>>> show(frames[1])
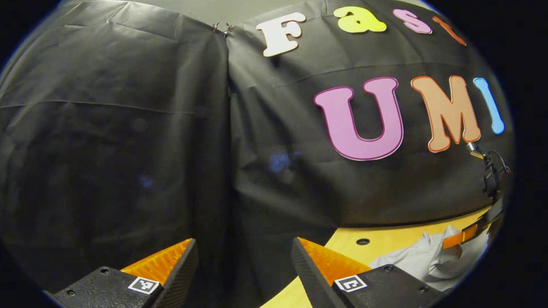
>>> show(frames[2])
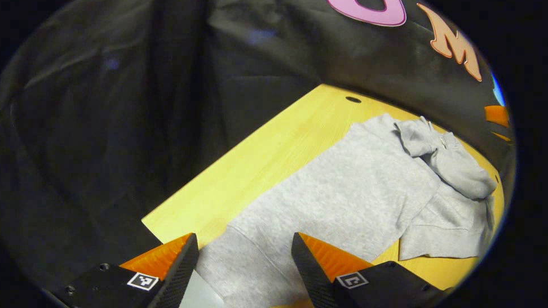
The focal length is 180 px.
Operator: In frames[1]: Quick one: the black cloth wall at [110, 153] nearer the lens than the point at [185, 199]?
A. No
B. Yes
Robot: B
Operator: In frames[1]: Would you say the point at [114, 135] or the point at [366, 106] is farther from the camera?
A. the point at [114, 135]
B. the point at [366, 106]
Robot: B
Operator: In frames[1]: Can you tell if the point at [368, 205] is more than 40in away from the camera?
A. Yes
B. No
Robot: B
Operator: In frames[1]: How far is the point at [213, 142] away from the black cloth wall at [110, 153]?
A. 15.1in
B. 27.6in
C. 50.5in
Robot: A
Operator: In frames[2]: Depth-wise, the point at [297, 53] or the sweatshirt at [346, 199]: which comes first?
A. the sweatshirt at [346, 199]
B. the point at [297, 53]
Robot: A
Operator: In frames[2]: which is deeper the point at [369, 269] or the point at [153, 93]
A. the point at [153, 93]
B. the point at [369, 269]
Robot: A
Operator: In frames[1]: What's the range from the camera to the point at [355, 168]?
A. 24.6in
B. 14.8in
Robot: A
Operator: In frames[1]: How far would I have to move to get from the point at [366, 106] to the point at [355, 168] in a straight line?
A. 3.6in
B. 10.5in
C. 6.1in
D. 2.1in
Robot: B
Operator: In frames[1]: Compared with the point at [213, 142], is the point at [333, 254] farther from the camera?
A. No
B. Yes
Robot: A
